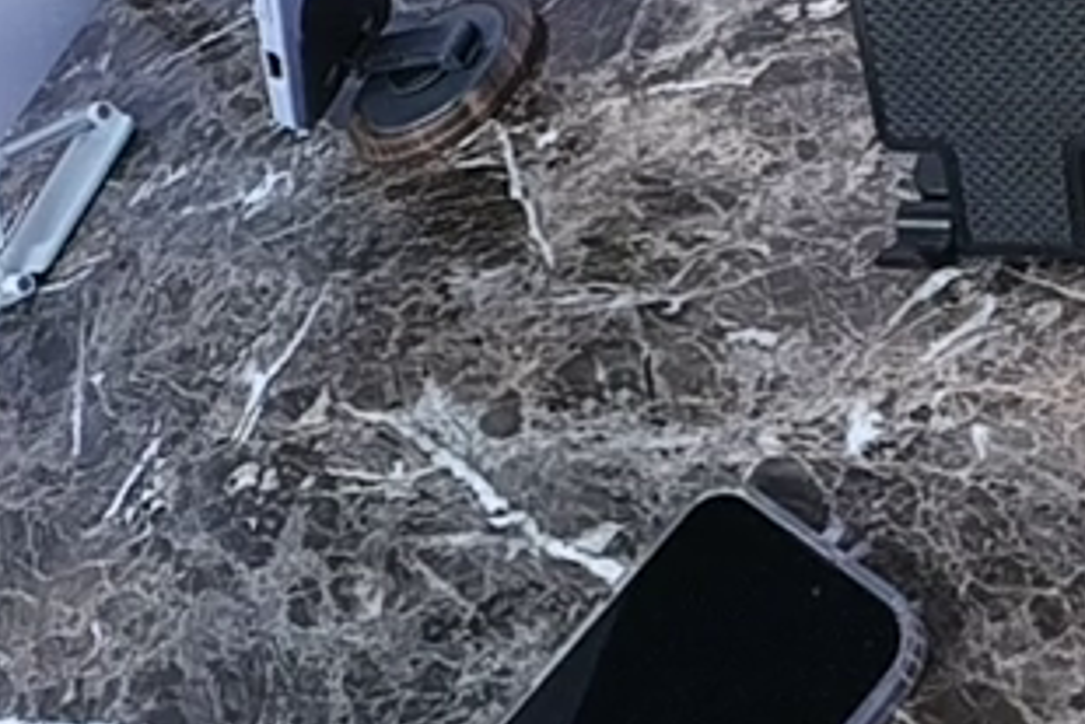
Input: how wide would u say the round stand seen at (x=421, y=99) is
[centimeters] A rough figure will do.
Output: 9
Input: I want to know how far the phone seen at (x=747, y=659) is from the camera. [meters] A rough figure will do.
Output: 0.26
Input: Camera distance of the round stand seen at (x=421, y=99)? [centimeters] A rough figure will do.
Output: 46
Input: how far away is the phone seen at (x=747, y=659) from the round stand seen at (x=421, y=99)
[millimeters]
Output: 283
